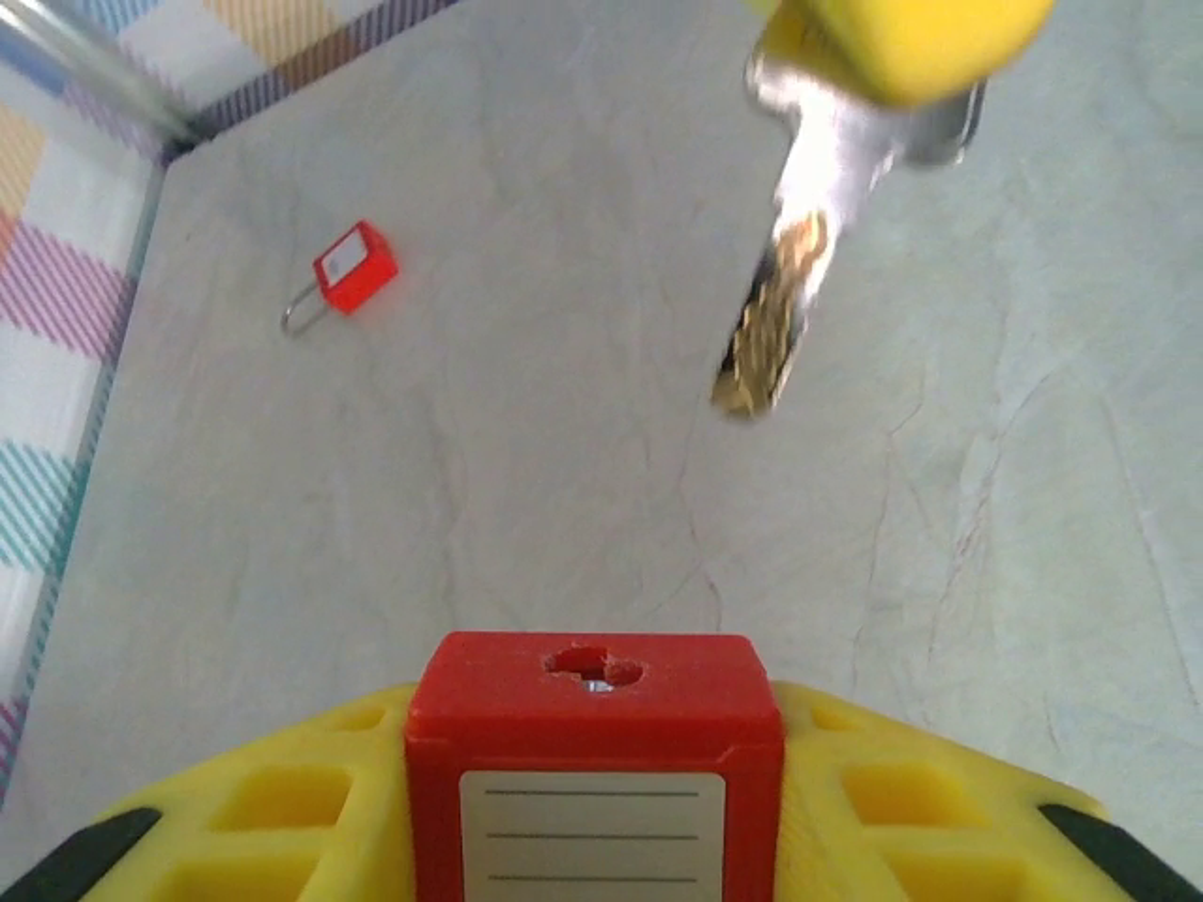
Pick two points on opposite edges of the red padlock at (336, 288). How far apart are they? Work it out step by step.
True span ~ 4.0 cm
Opposite edges: (314, 262), (355, 309)
Span in pixels = sqrt((355 - 314)**2 + (309 - 262)**2) = 62 px
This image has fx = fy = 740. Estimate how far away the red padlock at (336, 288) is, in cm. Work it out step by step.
Depth = focal length * true span / span in pixels = 740 * 4.0 / 62 = 47.7 cm
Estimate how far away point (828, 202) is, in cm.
7.5
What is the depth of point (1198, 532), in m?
0.224
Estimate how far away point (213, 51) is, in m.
0.647
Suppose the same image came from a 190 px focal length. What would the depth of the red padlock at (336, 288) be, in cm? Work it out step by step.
Depth = focal length * true span / span in pixels = 190 * 4.0 / 62 = 12.3 cm
